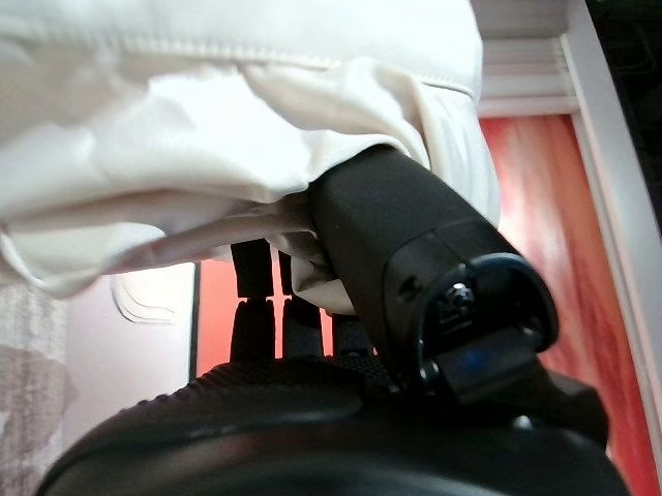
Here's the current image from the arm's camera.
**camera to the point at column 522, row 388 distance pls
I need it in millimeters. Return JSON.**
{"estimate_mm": 49}

